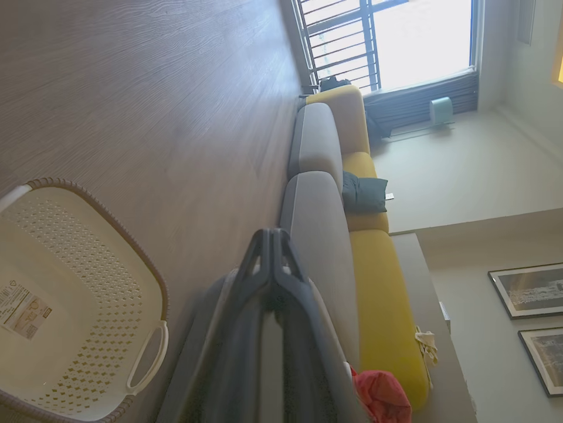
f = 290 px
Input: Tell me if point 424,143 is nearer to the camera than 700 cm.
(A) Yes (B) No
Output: (A)
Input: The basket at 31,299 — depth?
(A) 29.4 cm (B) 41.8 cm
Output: (B)
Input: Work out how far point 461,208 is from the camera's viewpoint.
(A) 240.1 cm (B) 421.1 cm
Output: (A)
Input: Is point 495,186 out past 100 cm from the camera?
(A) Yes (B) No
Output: (A)
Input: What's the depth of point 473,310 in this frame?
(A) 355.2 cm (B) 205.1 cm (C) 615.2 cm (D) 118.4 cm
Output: (B)
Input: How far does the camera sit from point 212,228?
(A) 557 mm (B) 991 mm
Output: (B)
